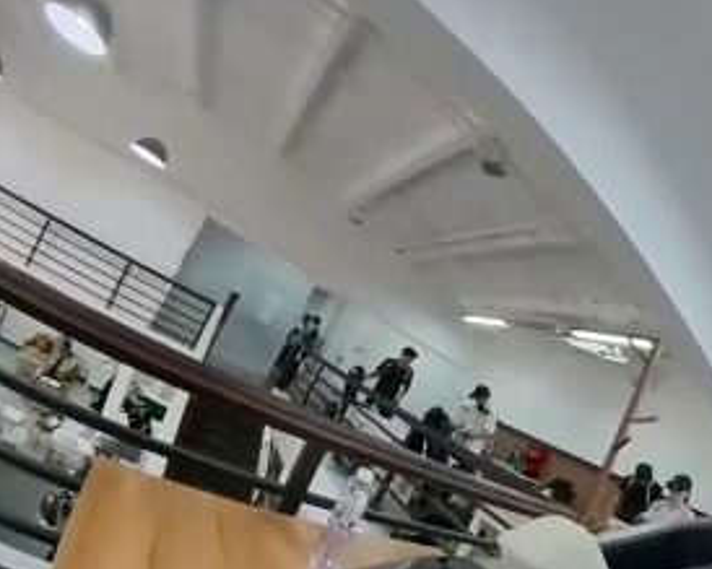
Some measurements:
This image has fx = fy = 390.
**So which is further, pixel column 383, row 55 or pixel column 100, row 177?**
pixel column 100, row 177

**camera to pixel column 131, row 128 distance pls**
583 centimetres

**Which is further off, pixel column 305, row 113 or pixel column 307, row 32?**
pixel column 305, row 113

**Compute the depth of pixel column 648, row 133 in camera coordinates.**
153 centimetres

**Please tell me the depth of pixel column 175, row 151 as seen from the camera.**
600 centimetres

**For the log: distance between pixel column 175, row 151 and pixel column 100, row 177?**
138 centimetres

